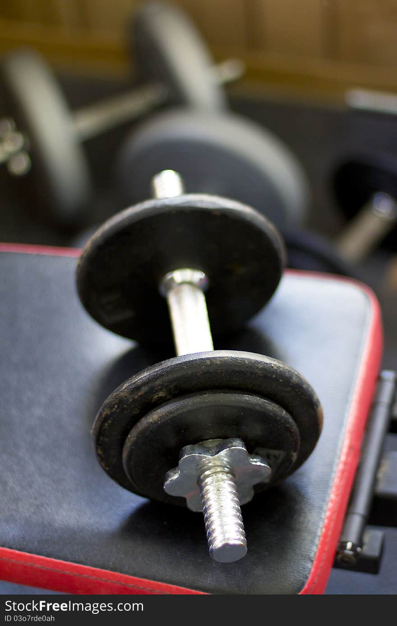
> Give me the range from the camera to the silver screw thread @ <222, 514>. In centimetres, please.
roughly 69.4 centimetres
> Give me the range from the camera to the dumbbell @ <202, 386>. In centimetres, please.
roughly 70.9 centimetres
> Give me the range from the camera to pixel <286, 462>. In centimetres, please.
roughly 75.5 centimetres
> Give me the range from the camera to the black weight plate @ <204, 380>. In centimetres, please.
roughly 70.6 centimetres
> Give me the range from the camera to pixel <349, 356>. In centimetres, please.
roughly 89.9 centimetres
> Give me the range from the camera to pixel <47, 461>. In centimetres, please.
roughly 82.2 centimetres
